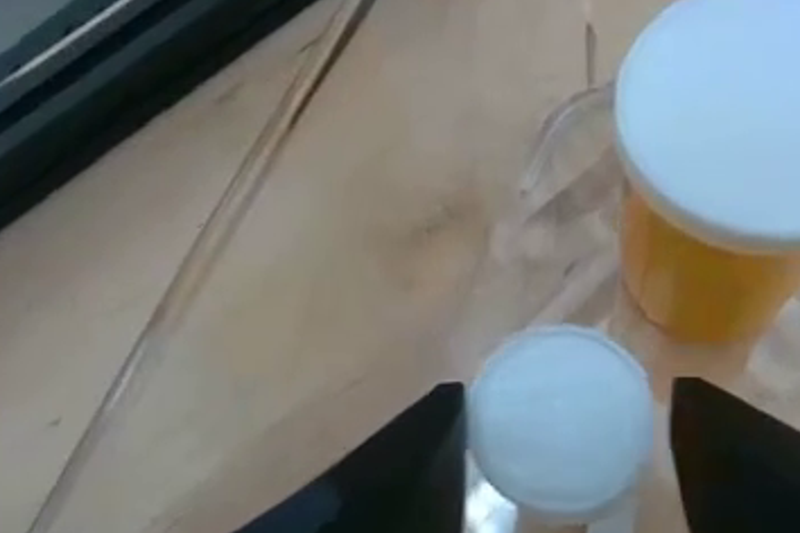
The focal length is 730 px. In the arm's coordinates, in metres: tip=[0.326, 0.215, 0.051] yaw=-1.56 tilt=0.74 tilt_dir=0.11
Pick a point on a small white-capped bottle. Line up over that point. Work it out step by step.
Small white-capped bottle: at (559, 421)
Going straight down, the gripper lands at: (564, 413)
Gap right in the picture ≈ -0.001 m
Gap up in the picture ≈ -0.002 m
Picture right, in the arm's axes = (cos(yaw), sin(yaw)) = (cos(-1.56), sin(-1.56)) = (0.011, -1.000)
Picture up, in the arm's axes = (-sin(yaw), cos(yaw)) = (1.000, 0.011)
Move = gap right × picture right + gap up × picture up = -0.001 × (0.011, -1.000) + (-0.002) × (1.000, 0.011) = (-0.002, 0.001) m
Goal = tip + move = (0.326, 0.215) + (-0.002, 0.001) = (0.324, 0.216) m
Length of the move = √((-0.002)² + 0.001²) = 0.002 m
Lined up before the move (within 0.02 m)? 0.002 < 0.02, so yes
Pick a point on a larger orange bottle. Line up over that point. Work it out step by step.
Larger orange bottle: at (762, 156)
Going straight down, the gripper lands at: (564, 413)
Gap right in the picture ≈ 0.031 m
Gap up in the picture ≈ 0.036 m
Picture right, in the arm's axes = (cos(yaw), sin(yaw)) = (cos(-1.56), sin(-1.56)) = (0.011, -1.000)
Picture up, in the arm's axes = (-sin(yaw), cos(yaw)) = (1.000, 0.011)
Move = gap right × picture right + gap up × picture up = 0.031 × (0.011, -1.000) + 0.036 × (1.000, 0.011) = (0.036, -0.031) m
Goal = tip + move = (0.326, 0.215) + (0.036, -0.031) = (0.362, 0.184) m
Length of the move = √(0.036² + (-0.031)²) = 0.048 m
Lined up before the move (within 0.02 m)? 0.048 ≥ 0.02, so no
